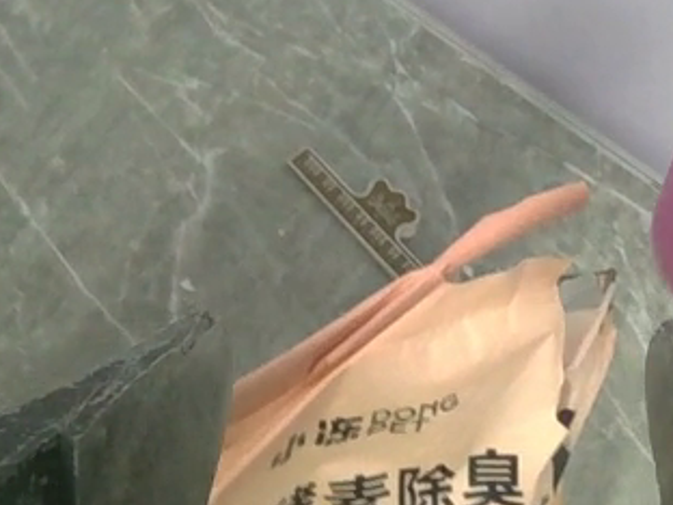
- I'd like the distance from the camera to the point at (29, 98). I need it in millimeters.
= 657
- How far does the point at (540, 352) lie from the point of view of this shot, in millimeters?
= 333
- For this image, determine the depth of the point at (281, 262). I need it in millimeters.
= 629
